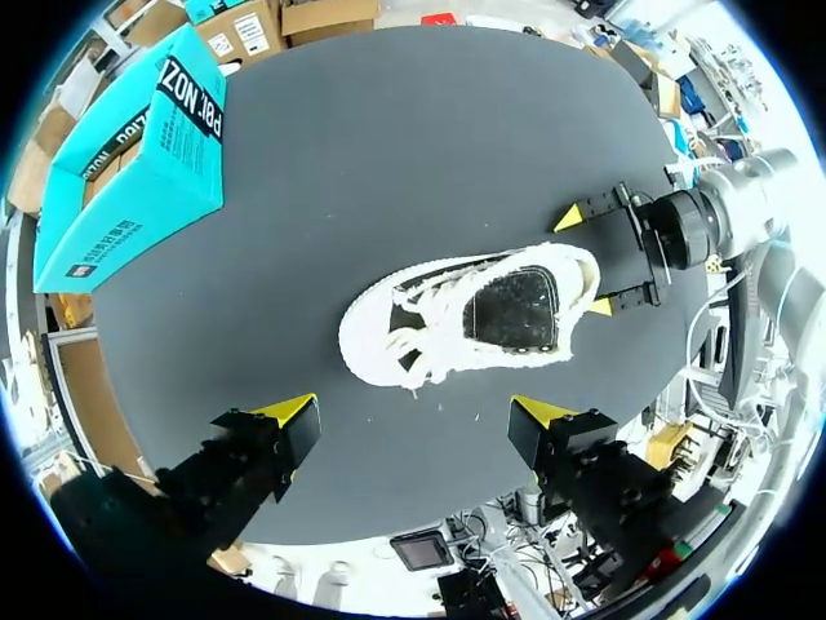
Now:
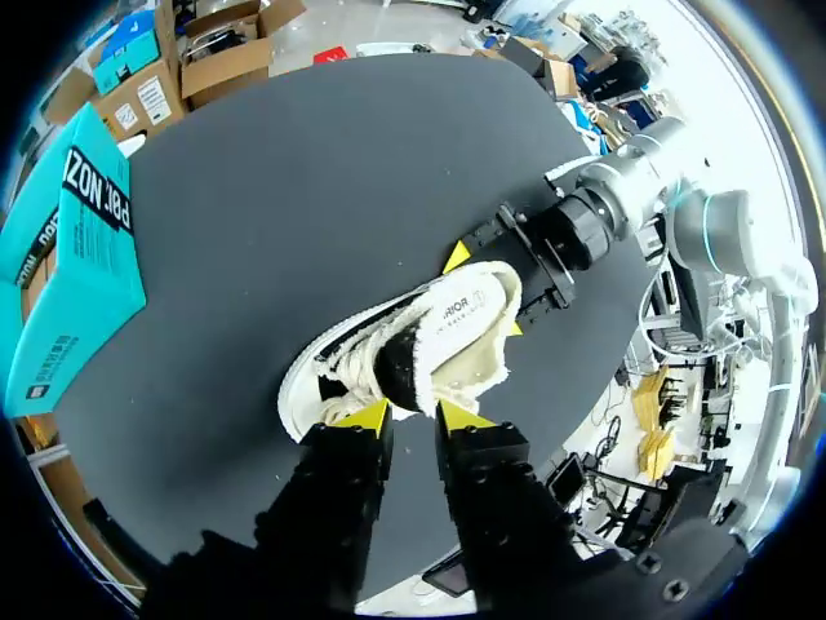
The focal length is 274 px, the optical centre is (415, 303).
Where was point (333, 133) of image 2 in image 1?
[446, 89]
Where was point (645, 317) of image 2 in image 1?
[690, 365]
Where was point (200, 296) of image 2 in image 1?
[282, 209]
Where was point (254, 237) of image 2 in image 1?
[350, 165]
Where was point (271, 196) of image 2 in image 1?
[375, 132]
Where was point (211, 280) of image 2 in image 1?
[296, 196]
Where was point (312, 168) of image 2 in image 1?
[421, 116]
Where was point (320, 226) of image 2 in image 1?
[418, 171]
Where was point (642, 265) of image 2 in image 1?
[704, 309]
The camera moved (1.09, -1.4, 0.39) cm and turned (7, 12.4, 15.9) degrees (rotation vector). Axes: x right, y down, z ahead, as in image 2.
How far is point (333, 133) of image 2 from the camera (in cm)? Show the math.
Match in image 1: (446, 89)
Lens distortion: too large to triangulate
Depth by eye ≈ 27.6 cm
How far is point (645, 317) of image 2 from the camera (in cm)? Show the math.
Match in image 1: (690, 365)
Lens distortion: too large to triangulate
Depth by eye ≈ 121.4 cm
